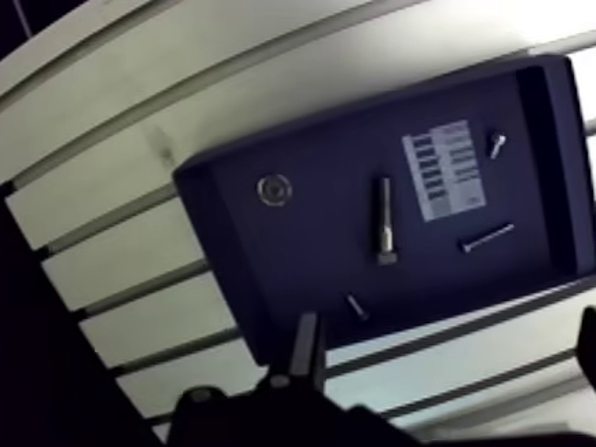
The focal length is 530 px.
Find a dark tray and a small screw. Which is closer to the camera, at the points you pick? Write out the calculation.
Dark tray: pixel (289, 252), depth: about 30.0 cm
Small screw: pixel (498, 139), depth: about 26.8 cm
Depths: 26.8 < 30.0
Closer to the camera: small screw
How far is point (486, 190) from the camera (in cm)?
28.6
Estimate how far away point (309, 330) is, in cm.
15.3
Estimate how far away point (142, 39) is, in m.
0.252
